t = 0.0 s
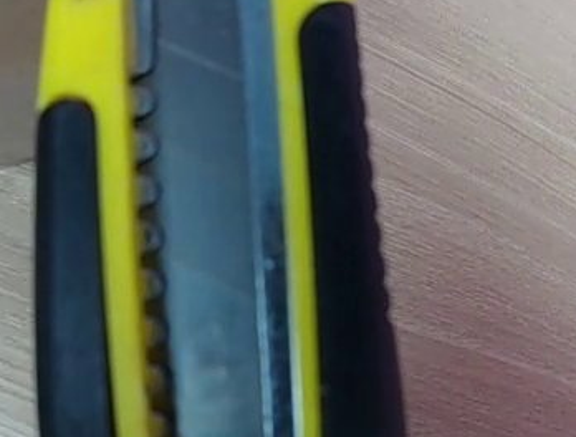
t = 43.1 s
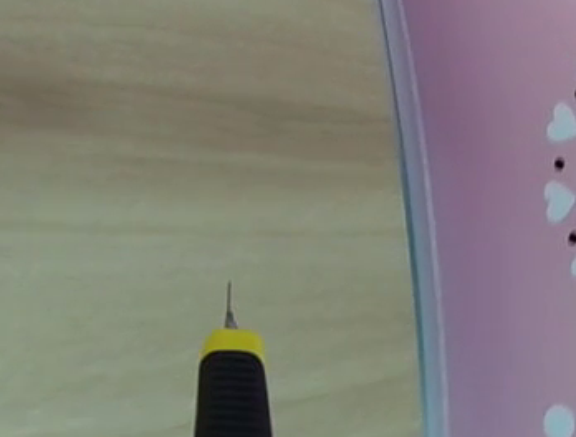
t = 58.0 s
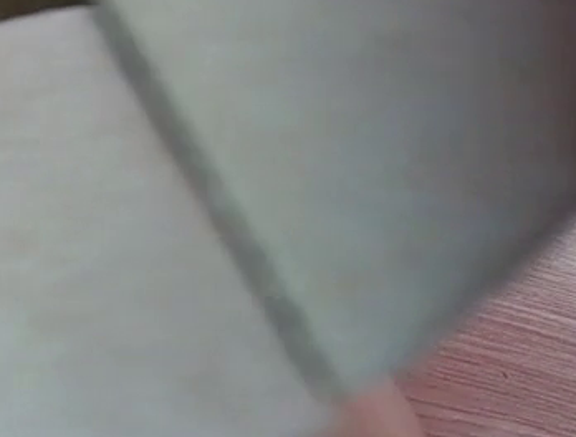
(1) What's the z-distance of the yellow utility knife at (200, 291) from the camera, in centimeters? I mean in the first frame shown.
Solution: 6.2 cm
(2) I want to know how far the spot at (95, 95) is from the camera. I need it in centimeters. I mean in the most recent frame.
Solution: 4.9 cm
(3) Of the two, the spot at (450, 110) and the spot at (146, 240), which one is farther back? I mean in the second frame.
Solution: the spot at (450, 110)
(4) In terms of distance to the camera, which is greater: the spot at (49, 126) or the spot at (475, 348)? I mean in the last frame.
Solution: the spot at (475, 348)
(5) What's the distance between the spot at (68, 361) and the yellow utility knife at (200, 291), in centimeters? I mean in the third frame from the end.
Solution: 1.3 cm
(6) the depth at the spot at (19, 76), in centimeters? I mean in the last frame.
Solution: 5.1 cm
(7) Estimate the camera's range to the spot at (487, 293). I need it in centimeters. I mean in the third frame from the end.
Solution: 25.0 cm
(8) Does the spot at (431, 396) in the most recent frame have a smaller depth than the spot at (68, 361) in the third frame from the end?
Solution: no
